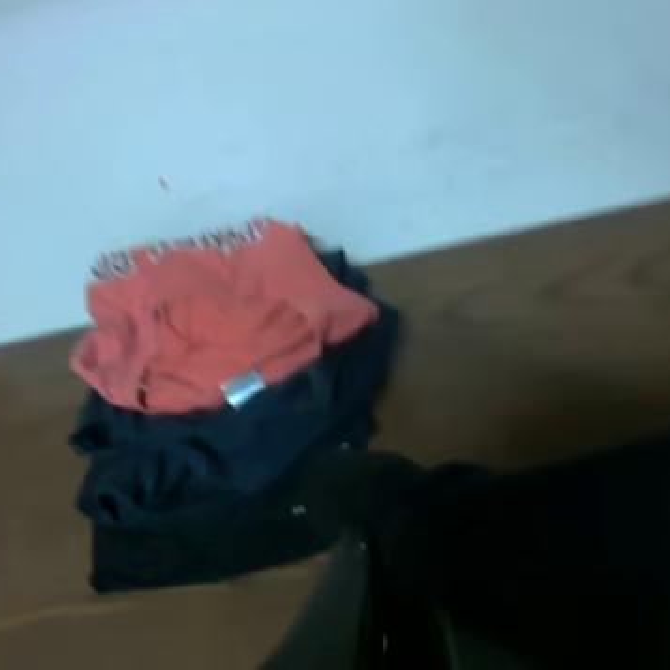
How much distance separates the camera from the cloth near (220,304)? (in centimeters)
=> about 53.8 cm
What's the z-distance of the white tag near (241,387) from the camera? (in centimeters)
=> about 50.5 cm
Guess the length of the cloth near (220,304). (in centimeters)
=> about 23.7 cm
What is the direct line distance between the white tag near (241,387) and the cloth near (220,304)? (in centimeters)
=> about 8.2 cm
